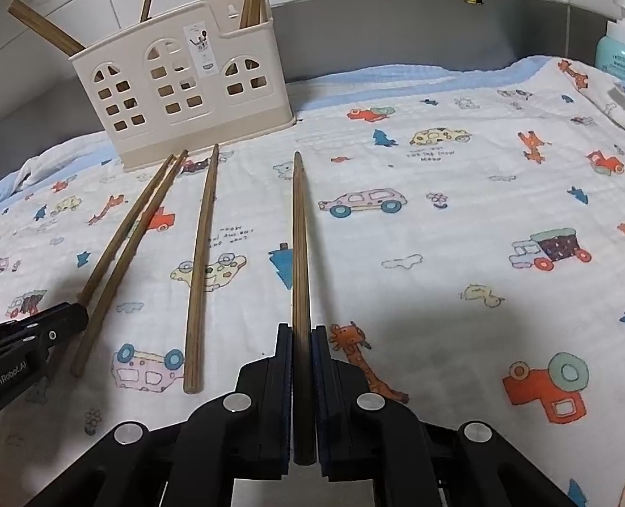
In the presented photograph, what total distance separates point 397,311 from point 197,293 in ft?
0.355

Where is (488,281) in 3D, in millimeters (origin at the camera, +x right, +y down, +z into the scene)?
(92, 15, 166)

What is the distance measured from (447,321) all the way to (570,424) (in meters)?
0.079

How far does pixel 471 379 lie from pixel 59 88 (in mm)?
529

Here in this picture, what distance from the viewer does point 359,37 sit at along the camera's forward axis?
0.362 m

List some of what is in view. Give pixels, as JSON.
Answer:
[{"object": "blue soap bottle", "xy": [620, 45]}]

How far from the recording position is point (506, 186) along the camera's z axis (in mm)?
213

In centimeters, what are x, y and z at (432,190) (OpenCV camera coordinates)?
(8.1, -4.2, 22.2)

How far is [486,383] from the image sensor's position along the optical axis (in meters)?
0.129

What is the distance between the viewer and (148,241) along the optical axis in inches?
9.36

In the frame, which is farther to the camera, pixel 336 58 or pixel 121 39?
pixel 336 58

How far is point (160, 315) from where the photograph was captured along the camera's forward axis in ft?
0.611

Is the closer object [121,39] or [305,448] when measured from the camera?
[305,448]

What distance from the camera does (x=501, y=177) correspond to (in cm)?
22.1

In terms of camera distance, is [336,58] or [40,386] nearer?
[40,386]

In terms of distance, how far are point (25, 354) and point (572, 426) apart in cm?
23.4

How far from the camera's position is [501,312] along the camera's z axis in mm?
152

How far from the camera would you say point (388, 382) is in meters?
0.140
